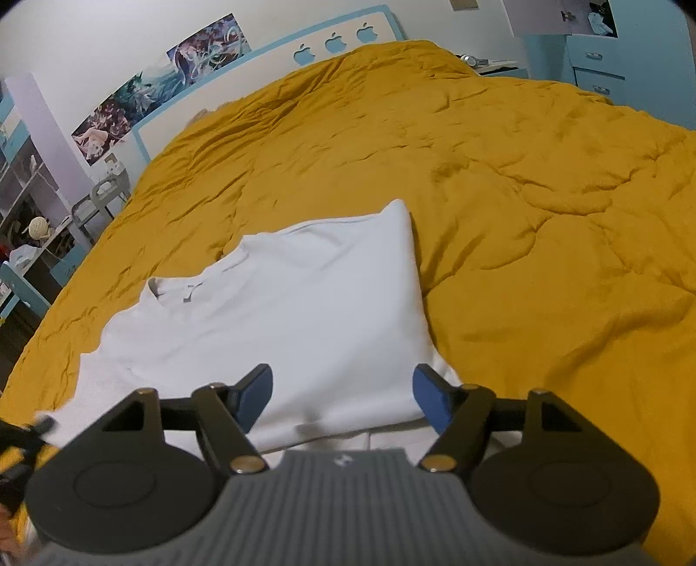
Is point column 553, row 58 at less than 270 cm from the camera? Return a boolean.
true
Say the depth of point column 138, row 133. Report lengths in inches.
The depth is 59.4 in.
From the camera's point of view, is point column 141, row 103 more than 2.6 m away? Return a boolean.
false
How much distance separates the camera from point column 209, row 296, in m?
Roughly 0.357 m.
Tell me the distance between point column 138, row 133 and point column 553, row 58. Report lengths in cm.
Just about 245.2 cm.
